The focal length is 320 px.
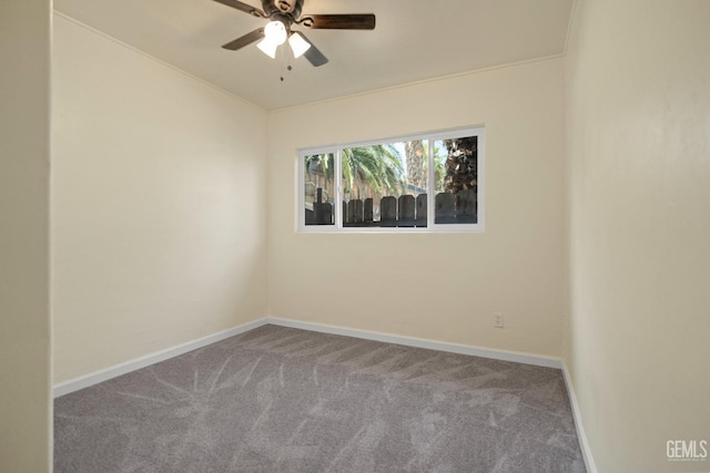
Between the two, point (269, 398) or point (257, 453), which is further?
point (269, 398)

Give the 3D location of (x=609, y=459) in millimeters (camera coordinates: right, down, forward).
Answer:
(950, 832, 1208)

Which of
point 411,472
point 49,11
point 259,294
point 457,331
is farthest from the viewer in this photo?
point 259,294

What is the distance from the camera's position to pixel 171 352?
296 centimetres

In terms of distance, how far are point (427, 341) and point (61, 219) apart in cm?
315

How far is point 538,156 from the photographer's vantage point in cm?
276

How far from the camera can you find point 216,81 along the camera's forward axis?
10.7 ft

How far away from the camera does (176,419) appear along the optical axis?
6.47ft

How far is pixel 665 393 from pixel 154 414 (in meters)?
2.46

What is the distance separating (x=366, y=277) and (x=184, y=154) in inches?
86.0

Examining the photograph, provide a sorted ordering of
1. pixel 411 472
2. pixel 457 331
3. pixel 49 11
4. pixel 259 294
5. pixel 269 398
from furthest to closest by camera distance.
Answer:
pixel 259 294
pixel 457 331
pixel 269 398
pixel 411 472
pixel 49 11

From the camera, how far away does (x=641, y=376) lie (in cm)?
91

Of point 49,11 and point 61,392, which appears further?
point 61,392

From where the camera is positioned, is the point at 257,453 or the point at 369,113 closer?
the point at 257,453

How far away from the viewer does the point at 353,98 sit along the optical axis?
11.7ft

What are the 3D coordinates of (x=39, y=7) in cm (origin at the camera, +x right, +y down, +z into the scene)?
(-69, -50, 71)

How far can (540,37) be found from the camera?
8.03ft

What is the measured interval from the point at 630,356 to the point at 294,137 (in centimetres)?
367

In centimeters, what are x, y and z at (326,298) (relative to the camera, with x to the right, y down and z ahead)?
(-33, 71, 372)

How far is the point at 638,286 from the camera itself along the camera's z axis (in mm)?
943

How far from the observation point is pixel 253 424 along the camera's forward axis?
1920 millimetres

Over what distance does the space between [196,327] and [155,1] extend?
269cm

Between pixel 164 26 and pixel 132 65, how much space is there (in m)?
0.56
